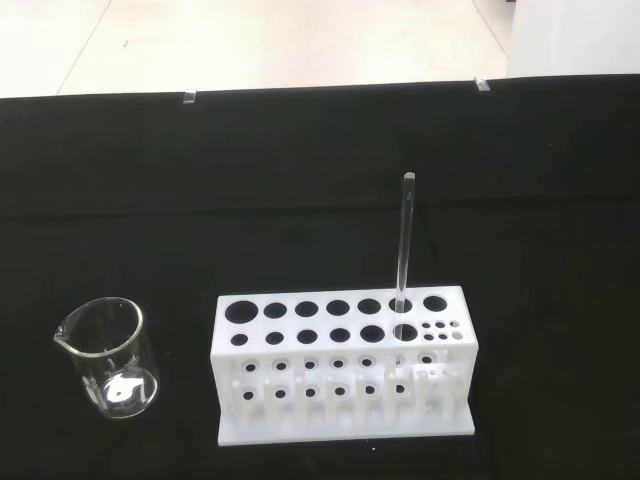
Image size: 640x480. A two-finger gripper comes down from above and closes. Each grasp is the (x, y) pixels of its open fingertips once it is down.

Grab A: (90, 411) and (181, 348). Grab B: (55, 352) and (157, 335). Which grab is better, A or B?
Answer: B

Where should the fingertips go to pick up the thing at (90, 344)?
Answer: [[54, 367], [155, 326]]

